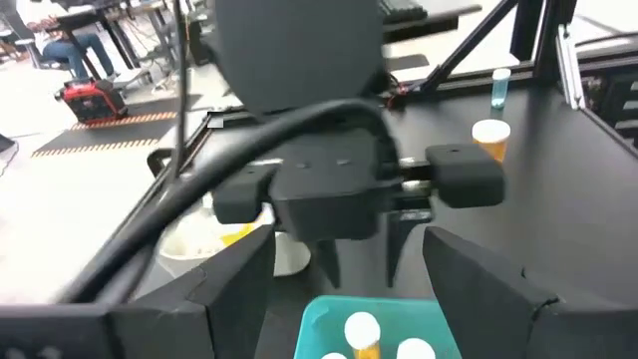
The white cap seen at (362, 329) sits on which side of the fingers, left or right? Tell me briefly.
I'm going with right.
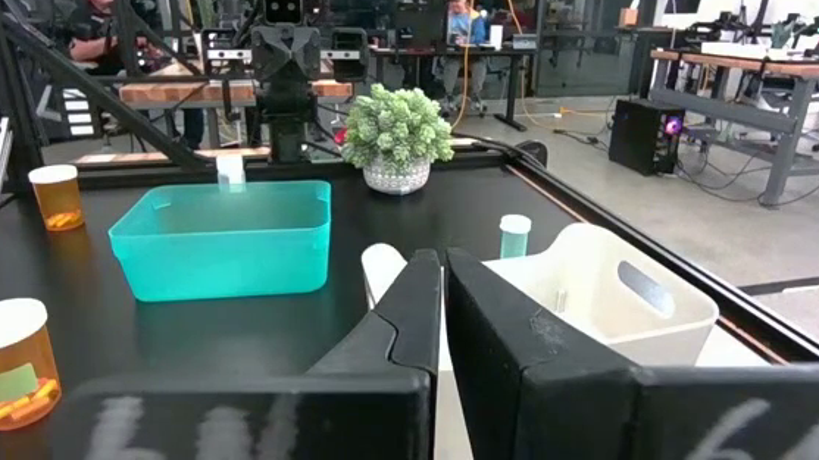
The white cap seen at (5, 321) sits on which side of the fingers, left or right? Tell me briefly.
I'm going with left.
